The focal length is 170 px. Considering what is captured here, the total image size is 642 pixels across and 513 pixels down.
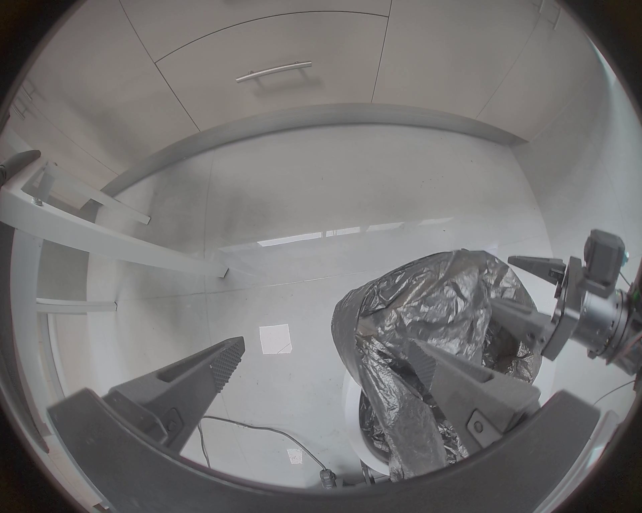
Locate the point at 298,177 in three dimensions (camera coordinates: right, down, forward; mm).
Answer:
(-59, -203, 424)

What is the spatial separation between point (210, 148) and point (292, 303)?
1.860 ft

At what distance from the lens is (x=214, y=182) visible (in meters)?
0.431

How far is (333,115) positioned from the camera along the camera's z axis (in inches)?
16.75

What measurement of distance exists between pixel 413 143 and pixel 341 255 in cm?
44.2

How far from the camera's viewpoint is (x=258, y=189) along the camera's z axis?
1.377 feet

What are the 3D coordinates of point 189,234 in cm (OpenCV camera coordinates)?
(-35.9, -6.0, 39.9)

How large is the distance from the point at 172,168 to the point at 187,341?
0.574 metres

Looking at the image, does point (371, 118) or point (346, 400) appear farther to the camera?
point (371, 118)

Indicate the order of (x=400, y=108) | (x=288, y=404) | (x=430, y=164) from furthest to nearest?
(x=430, y=164)
(x=400, y=108)
(x=288, y=404)

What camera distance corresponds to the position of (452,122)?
424 millimetres

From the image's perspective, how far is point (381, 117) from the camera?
0.441 metres

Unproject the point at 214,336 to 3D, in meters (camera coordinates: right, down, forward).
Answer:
(-0.251, 0.190, 0.346)

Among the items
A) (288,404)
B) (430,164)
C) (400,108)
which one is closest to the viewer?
(288,404)

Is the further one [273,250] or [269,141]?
[269,141]

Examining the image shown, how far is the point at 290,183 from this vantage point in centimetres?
42.1

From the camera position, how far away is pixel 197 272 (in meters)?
0.284

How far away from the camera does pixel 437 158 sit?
439mm

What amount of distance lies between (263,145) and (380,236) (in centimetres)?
42.6

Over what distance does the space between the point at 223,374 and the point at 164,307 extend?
1.579 feet

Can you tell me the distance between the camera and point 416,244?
1.257 feet

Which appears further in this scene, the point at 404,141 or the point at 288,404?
the point at 404,141

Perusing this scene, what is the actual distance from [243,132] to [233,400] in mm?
733
